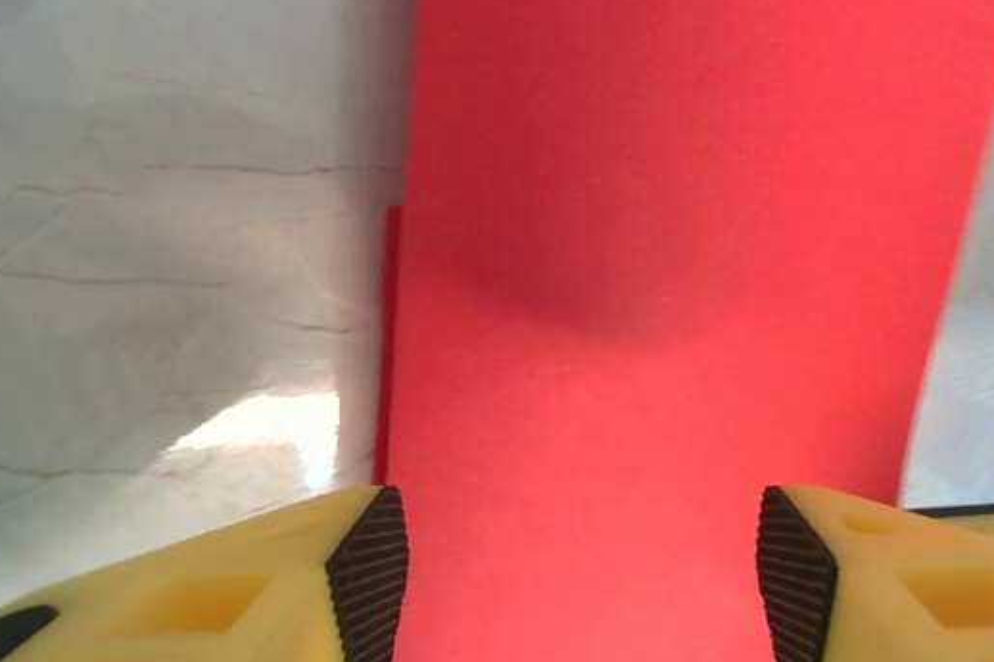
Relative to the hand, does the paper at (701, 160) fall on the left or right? Right
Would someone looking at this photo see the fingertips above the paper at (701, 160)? No
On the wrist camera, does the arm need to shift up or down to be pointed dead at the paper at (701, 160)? Up
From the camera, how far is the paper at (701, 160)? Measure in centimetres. Roughly 11.6 centimetres
